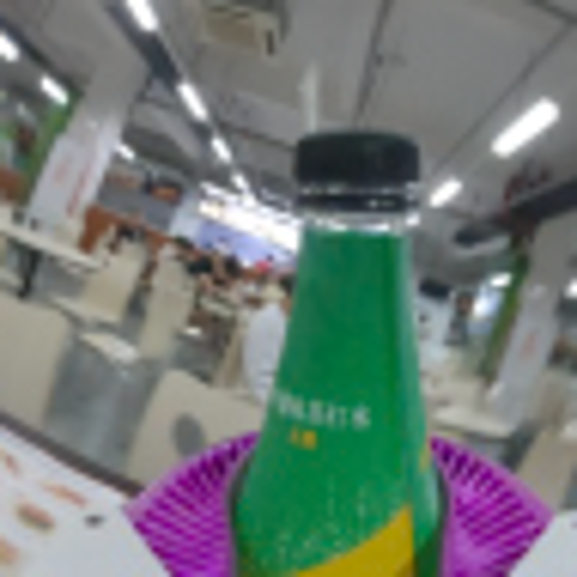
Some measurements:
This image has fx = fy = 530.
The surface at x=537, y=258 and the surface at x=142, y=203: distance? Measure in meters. About 5.630 meters.
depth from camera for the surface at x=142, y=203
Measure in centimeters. About 757.4 centimeters.
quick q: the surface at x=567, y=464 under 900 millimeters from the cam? No.
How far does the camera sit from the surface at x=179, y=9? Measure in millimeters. About 5158 millimeters.
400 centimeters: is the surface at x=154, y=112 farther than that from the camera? Yes.
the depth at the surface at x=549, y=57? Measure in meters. About 3.712 meters.
